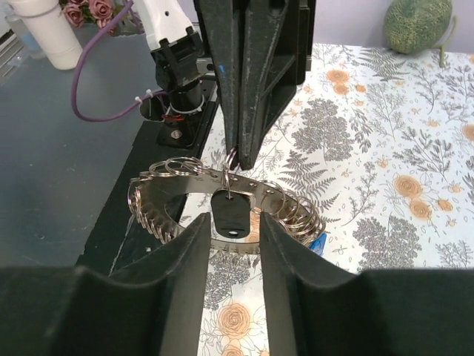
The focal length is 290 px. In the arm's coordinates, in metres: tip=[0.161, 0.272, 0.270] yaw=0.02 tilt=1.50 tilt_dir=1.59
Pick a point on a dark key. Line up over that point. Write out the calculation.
Dark key: pixel (231, 213)
Where the gripper would land: (243, 318)
Error right in the picture ≈ -0.003 m
Error up in the picture ≈ 0.012 m
Picture right, in the arm's axes = (cos(yaw), sin(yaw)) = (cos(0.02), sin(0.02)) = (1.000, 0.020)
Picture up, in the arm's axes = (-sin(yaw), cos(yaw)) = (-0.020, 1.000)
Move = error right × picture right + error up × picture up = -0.003 × (1.000, 0.020) + 0.012 × (-0.020, 1.000) = (-0.003, 0.012) m
Goal = tip + move = (0.161, 0.272) + (-0.003, 0.012) = (0.158, 0.284) m
Length of the move = √((-0.003)² + 0.012²) = 0.012 m
Lined up before the move (within 0.02 m)? 0.012 < 0.02, so yes
